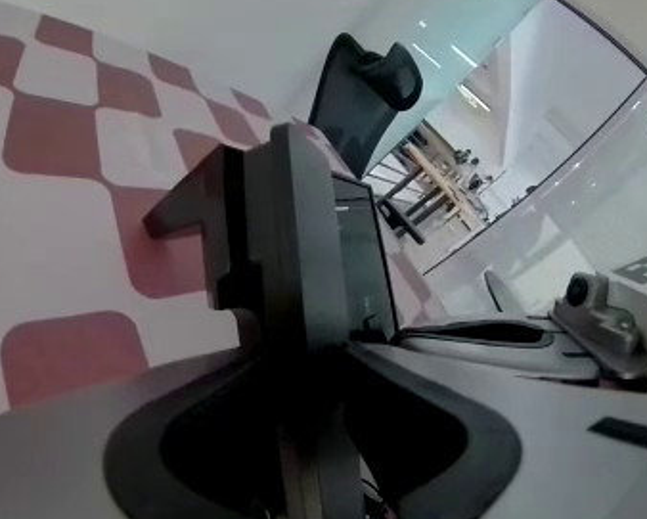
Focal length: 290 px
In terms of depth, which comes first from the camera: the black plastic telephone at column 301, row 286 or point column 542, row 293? The black plastic telephone at column 301, row 286.
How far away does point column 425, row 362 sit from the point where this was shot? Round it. About 4 inches.
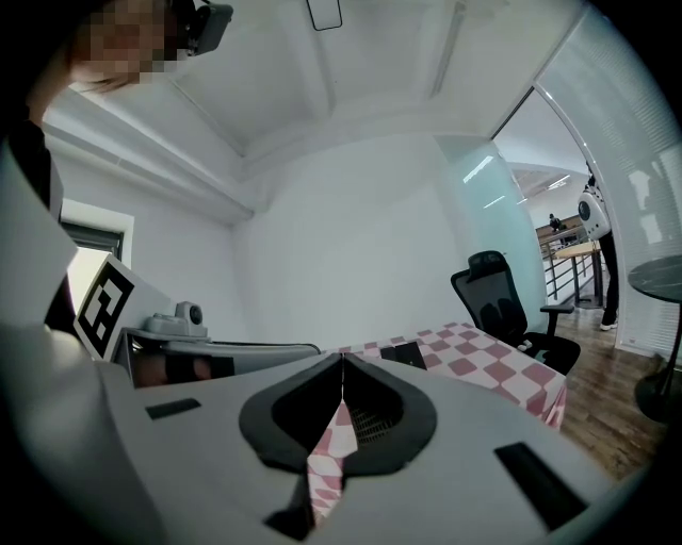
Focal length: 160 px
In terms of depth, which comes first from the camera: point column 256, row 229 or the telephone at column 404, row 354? The telephone at column 404, row 354.
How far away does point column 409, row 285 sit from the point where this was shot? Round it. About 52 inches.
